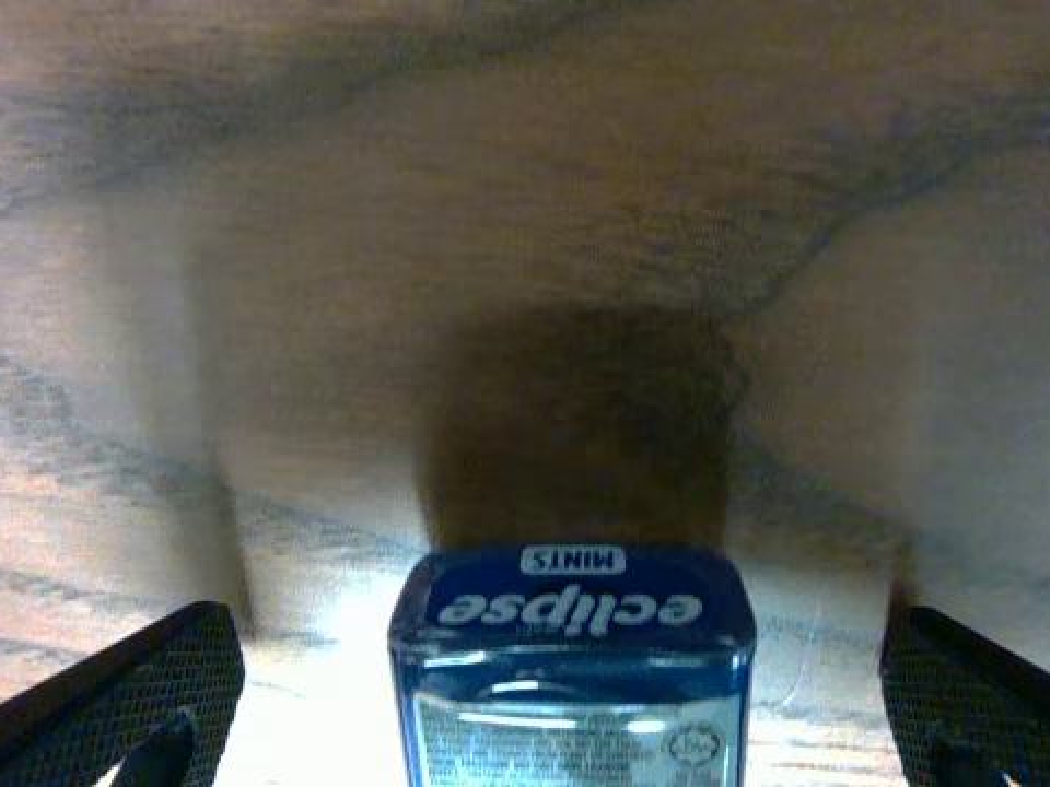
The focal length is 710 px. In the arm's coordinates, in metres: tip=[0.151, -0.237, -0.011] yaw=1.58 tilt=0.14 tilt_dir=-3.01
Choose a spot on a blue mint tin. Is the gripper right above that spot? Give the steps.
Blue mint tin: at (574, 645)
Going straight down, the gripper lands at: (547, 644)
Offset right in the image ≈ 0.003 m
Offset up in the image ≈ 0.014 m
Image right, in the arm's axes = (cos(yaw), sin(yaw)) = (cos(1.58), sin(1.58)) = (-0.009, 1.000)
Image up, in the arm's axes = (-sin(yaw), cos(yaw)) = (-1.000, -0.009)
Move = offset right × image right + offset up × image up = 0.003 × (-0.009, 1.000) + 0.014 × (-1.000, -0.009) = (-0.014, 0.003) m
New position = tip + move = (0.151, -0.237) + (-0.014, 0.003) = (0.137, -0.234) m
Distance to move = √((-0.014)² + 0.003²) = 0.014 m
Lined up (within 0.02 m)? 0.014 < 0.02, so yes
